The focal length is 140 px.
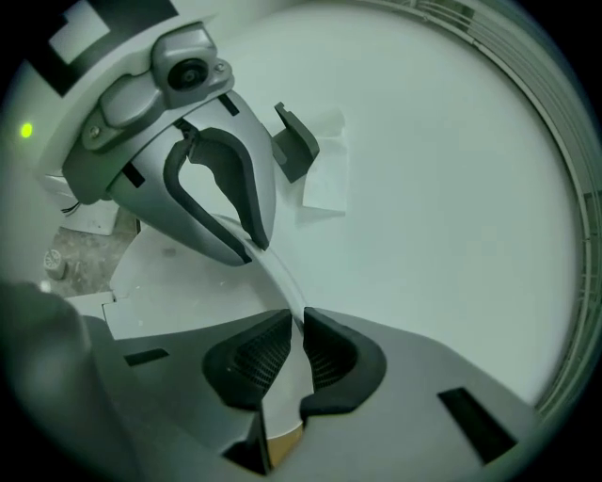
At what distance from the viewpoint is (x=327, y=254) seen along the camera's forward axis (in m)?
0.324

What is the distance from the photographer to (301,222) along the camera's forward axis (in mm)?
344

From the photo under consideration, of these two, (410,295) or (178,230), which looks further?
(410,295)

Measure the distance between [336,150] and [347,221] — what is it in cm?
17.6

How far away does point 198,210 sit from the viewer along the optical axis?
2.97 inches

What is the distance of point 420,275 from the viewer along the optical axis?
0.867ft

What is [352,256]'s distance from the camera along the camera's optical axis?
309 millimetres

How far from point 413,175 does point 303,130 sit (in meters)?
0.275

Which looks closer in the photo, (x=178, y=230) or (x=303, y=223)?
(x=178, y=230)

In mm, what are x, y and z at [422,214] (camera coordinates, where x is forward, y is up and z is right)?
(267, 56, 284)

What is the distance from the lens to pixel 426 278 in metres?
0.260

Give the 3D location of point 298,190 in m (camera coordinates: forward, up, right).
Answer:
(0.349, 0.121, -0.003)

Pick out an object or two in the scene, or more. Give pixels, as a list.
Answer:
- lid (189, 283)

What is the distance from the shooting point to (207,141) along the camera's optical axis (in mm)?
74

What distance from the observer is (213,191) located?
422 millimetres

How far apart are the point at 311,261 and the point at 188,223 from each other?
0.286m

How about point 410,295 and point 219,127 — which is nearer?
point 219,127

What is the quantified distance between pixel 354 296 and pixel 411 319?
161mm
